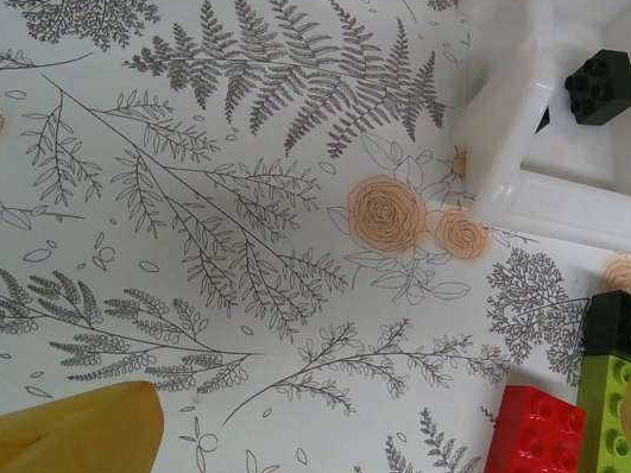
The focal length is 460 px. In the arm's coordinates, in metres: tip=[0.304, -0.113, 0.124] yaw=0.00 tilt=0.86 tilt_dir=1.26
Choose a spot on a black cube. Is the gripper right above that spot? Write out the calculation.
Black cube: pixel (624, 326)
Spot straight below the gripper: (302, 401)
Gap right in the image ≈ 0.150 m
Gap up in the image ≈ 0.032 m
Image right, in the arm's axes = (cos(yaw), sin(yaw)) = (cos(0.00), sin(0.00)) = (1.000, 0.000)
Image up, in the arm's axes = (-sin(yaw), cos(yaw)) = (0.000, 1.000)
Move = gap right × image right + gap up × image up = 0.150 × (1.000, 0.000) + 0.032 × (0.000, 1.000) = (0.150, 0.032) m
Target = tip + move = (0.304, -0.113) + (0.150, 0.032) = (0.454, -0.081) m
Distance to move = √(0.150² + 0.032²) = 0.153 m
Lined up (within 0.02 m)? 0.153 ≥ 0.02, so no
